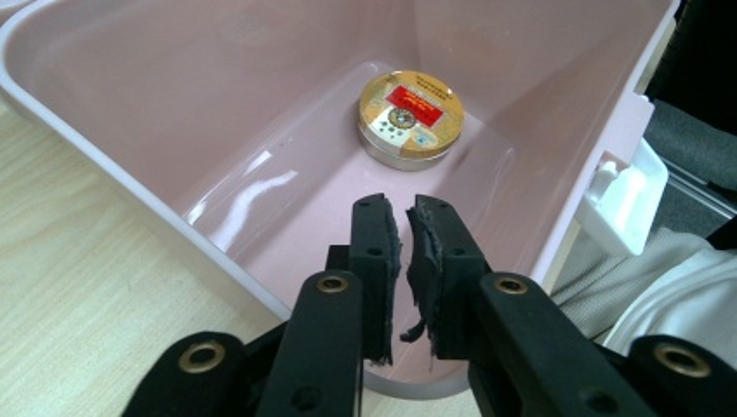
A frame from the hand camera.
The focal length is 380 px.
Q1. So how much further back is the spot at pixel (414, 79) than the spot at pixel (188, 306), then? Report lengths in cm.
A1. Around 5.9 centimetres

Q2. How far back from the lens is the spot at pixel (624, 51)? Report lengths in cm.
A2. Around 18.2 centimetres

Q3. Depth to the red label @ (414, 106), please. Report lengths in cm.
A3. Around 24.3 centimetres

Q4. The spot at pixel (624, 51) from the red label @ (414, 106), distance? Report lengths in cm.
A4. Around 11.4 centimetres

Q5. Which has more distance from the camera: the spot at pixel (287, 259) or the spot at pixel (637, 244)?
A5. The spot at pixel (287, 259)

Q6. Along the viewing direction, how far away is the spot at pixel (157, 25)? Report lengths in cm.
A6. Around 14.3 centimetres

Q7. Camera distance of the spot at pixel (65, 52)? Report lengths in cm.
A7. Around 12.2 centimetres

